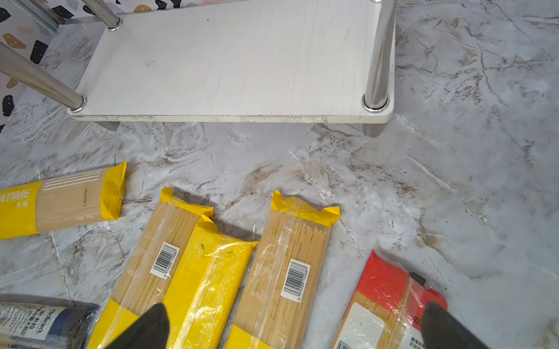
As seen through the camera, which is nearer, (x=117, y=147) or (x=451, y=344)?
(x=451, y=344)

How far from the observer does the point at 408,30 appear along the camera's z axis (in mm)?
382

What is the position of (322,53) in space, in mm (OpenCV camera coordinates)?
(58, -148, 331)

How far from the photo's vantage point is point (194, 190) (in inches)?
15.65

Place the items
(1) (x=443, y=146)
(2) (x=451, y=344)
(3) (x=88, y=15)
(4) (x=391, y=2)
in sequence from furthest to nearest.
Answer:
(3) (x=88, y=15)
(1) (x=443, y=146)
(4) (x=391, y=2)
(2) (x=451, y=344)

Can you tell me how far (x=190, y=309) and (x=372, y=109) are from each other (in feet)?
0.99

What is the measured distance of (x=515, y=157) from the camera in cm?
28.5

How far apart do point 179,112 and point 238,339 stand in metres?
0.28

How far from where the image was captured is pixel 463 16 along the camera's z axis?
36.3 cm

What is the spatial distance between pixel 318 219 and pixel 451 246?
14.9cm

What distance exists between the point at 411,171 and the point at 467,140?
0.252ft

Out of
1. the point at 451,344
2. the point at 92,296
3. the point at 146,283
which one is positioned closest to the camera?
the point at 451,344

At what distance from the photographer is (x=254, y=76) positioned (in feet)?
1.15

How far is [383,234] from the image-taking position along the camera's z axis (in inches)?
11.87

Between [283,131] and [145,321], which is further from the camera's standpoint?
[283,131]

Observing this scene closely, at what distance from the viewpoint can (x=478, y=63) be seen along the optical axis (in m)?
0.33

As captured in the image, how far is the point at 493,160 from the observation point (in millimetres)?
291

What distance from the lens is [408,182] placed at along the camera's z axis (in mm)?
311

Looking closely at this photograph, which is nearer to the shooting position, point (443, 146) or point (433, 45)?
point (443, 146)

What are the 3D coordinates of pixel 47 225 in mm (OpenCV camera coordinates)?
(-367, 76, 434)

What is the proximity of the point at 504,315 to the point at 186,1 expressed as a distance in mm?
730

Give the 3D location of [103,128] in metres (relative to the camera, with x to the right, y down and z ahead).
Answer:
(-0.312, -0.078, 0.479)

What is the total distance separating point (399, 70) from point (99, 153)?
520 mm
